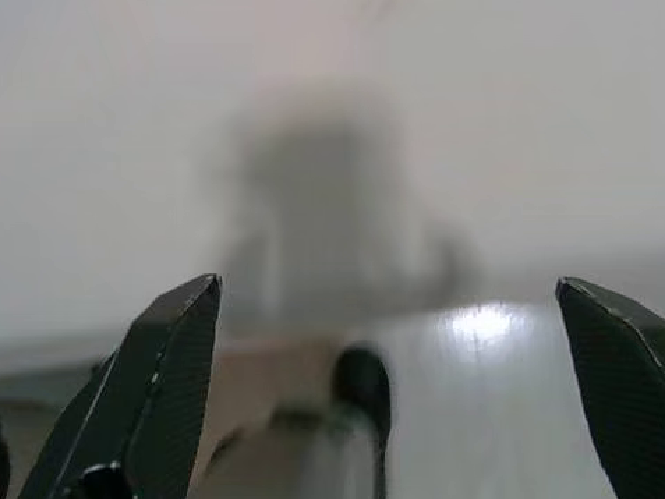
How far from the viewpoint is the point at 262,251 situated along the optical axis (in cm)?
23.6

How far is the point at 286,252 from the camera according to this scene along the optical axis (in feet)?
0.77

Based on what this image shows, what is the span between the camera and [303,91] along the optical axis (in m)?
0.23

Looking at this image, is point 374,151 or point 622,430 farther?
point 374,151

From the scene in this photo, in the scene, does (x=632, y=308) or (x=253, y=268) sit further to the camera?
(x=253, y=268)

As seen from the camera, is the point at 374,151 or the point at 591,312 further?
the point at 374,151

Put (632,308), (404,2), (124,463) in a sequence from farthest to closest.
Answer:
1. (404,2)
2. (632,308)
3. (124,463)

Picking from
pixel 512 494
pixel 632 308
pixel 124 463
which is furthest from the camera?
pixel 512 494

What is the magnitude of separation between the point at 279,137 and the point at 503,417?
1.852 feet

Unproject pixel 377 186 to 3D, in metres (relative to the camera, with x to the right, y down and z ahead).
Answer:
(0.018, -0.026, 0.226)

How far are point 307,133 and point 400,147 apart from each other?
3.8 cm

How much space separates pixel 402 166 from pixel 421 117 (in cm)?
2.1

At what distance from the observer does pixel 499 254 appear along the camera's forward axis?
22.7 cm

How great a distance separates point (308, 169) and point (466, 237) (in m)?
0.07

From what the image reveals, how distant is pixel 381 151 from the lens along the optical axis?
0.22 metres

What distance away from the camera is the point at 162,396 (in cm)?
7.7

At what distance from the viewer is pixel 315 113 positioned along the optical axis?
0.23 metres

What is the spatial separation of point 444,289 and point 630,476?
0.15 meters

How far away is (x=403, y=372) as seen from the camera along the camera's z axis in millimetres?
685

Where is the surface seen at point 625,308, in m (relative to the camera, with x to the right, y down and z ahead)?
(0.046, 0.009, 0.088)

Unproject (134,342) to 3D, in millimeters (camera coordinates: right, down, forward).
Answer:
(-28, 13, 81)

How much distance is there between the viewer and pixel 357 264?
23.5 centimetres
